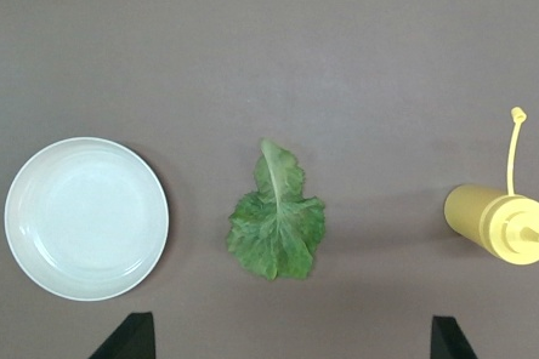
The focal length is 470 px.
If the wrist turned the camera away from the yellow squeeze bottle at (494, 224), would it be turning right or left?
=> left
With the camera turned upside down around its lens axis, which side of the lettuce leaf at (277, 228) would the yellow squeeze bottle at (494, 224) be on, right or left?
=> left
Going to the lettuce leaf at (277, 228) and then back again, does the gripper move rightward first, in the camera's view?
=> no
